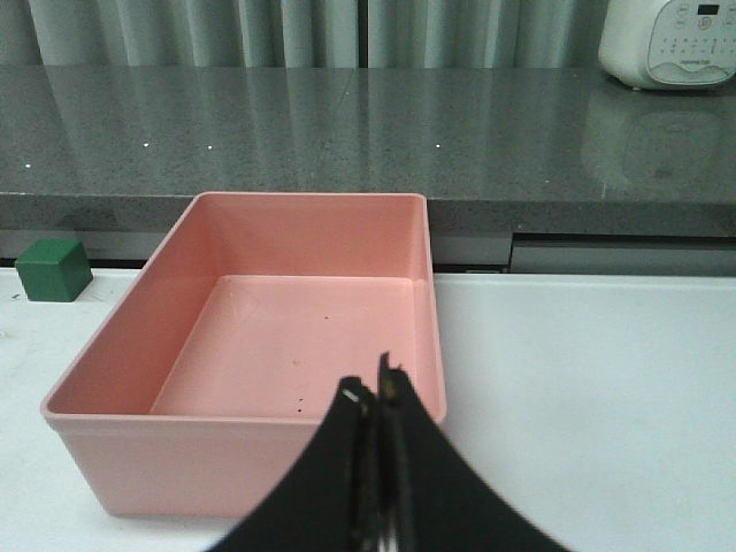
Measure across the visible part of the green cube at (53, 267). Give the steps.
Physical span ≈ 6.5 cm
Opposite edges: (53, 239), (53, 300)
Span in pixels = 300 − 239 = 61 px
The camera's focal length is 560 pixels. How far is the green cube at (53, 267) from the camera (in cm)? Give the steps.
Depth = focal length × physical span / span in pixels = 560 × 6.5 / 61 = 59.7 cm
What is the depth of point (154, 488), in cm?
36.7
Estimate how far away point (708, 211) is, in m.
0.587
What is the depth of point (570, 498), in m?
0.397
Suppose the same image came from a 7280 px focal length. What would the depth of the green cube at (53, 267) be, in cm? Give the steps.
Depth = focal length × physical span / span in pixels = 7280 × 6.5 / 61 = 775.7 cm
